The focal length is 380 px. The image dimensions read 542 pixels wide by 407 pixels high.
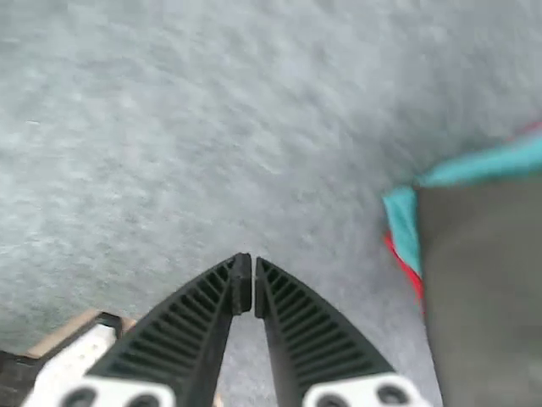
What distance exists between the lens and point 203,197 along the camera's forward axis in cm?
23.8

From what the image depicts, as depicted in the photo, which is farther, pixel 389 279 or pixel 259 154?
pixel 389 279

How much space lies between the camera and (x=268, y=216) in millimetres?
246

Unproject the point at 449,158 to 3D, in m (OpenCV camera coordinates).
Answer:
(0.109, -0.029, 0.245)

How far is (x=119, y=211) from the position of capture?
0.236m

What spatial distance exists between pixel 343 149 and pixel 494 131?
0.097 metres

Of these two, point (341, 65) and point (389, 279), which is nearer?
point (341, 65)

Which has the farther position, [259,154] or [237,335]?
[237,335]

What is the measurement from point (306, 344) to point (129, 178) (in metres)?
0.176

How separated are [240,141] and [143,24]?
0.081 m

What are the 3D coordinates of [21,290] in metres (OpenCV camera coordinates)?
(-0.165, 0.055, 0.245)

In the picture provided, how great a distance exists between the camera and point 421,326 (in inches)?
11.03

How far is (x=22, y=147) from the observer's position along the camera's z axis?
22.0 centimetres

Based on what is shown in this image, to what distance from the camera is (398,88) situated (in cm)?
23.0

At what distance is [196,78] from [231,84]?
0.020m

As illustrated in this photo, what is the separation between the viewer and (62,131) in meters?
0.220

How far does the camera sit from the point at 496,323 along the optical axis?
0.701 feet

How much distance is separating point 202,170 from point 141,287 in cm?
8.9

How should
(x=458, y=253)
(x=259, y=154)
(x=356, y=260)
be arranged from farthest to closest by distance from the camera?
(x=356, y=260)
(x=259, y=154)
(x=458, y=253)

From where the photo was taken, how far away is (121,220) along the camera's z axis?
23.7cm

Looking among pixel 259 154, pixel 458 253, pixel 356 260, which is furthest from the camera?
pixel 356 260

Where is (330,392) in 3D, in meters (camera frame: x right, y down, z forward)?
(0.010, 0.037, 0.076)

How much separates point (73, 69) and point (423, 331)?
285 mm
